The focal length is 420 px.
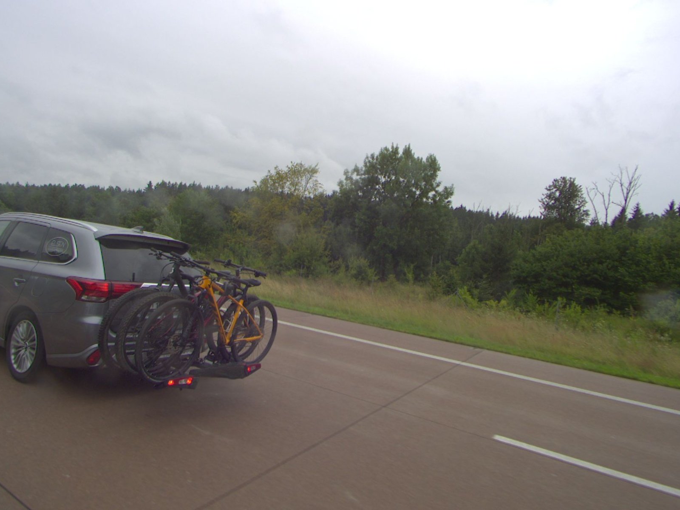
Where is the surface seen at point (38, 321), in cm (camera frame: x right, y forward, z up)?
(-285, 380, -60)

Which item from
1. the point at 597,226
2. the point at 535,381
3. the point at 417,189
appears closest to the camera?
the point at 535,381

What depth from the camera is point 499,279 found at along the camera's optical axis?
45271mm

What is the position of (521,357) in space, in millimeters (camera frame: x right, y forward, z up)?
(4351, 10271, -2382)

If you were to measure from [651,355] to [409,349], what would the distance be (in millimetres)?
10255

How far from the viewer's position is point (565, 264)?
105ft

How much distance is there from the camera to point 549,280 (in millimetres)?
32332

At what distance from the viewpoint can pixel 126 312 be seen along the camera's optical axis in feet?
10.6

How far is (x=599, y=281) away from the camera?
32.3 m

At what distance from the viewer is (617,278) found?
1231 inches

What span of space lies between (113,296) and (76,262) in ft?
2.72

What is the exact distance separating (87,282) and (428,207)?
42.3 metres

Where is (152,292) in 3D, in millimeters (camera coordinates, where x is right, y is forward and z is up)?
(-1480, 3236, -285)

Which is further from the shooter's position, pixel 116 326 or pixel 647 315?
pixel 647 315

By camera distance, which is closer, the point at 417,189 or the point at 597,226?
the point at 597,226

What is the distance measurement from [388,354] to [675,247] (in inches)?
1211

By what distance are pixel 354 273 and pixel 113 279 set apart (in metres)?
25.6

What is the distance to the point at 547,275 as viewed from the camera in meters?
32.6

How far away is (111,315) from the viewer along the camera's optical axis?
132 inches

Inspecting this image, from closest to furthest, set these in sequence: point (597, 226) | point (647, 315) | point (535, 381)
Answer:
1. point (535, 381)
2. point (647, 315)
3. point (597, 226)

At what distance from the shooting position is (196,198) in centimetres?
4679

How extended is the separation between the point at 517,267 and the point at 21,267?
37522 millimetres

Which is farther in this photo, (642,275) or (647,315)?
(642,275)
